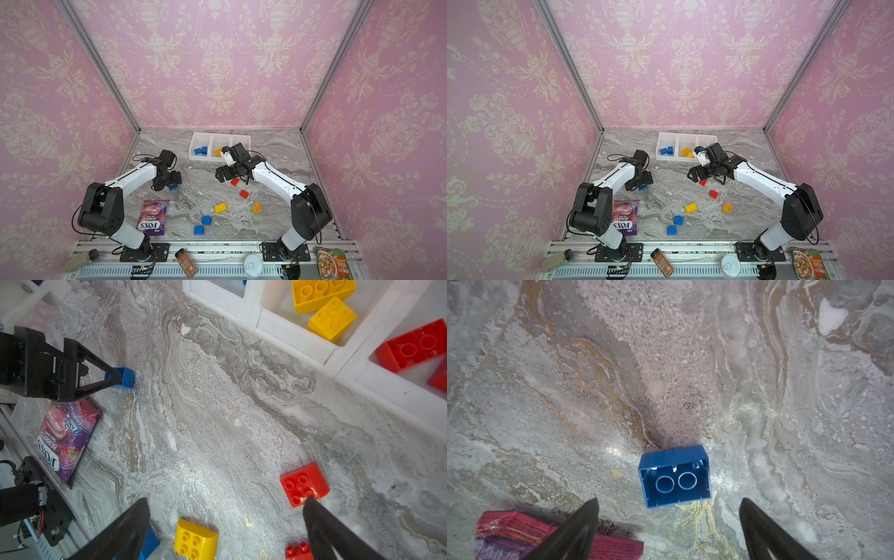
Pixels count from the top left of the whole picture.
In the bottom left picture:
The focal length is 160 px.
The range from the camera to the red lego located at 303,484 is 17.7 cm.
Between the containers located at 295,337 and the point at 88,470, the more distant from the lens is the point at 88,470.
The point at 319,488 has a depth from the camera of 17.5 cm.
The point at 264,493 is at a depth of 20.9 cm.
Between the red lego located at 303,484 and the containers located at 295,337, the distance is 15.4 cm.
